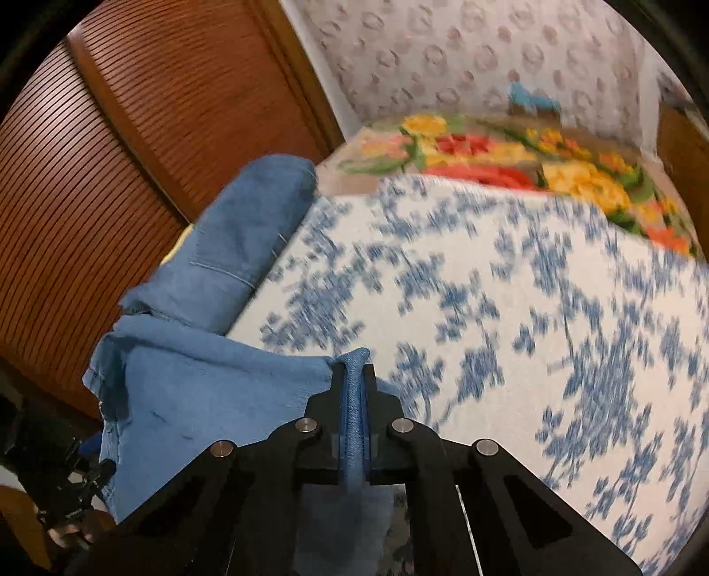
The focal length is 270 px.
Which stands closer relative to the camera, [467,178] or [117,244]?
[117,244]

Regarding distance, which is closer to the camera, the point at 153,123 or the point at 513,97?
the point at 153,123

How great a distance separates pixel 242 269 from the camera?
0.919ft

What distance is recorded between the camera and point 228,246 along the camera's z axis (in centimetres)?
28.9

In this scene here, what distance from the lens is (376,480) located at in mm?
68

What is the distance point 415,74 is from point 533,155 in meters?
1.195

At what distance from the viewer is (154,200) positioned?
0.587 meters

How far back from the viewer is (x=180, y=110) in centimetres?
54.9

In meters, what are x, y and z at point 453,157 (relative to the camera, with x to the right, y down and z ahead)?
(0.340, -0.501, 0.777)

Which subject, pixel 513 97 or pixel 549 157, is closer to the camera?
pixel 549 157

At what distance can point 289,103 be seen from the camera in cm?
87.9

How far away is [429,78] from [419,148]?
1.034 meters

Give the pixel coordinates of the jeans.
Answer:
(213, 386)

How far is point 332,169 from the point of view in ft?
3.019

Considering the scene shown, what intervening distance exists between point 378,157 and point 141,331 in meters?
0.927

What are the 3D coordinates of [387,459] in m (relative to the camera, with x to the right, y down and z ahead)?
(0.011, 0.042, 0.070)

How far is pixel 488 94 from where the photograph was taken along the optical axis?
1.190m

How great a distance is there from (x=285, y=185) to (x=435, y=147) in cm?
77.1
